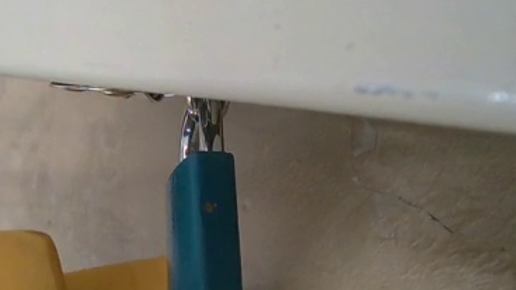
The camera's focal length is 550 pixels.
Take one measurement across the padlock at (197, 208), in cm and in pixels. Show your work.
Real size ≈ 1.2 cm
Edges: (168, 209), (237, 207)
Apparent size = √((237 - 168)² + (209 - 207)²) = 69 px
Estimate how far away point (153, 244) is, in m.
0.221
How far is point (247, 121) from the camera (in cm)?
17.2
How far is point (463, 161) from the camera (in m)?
0.115
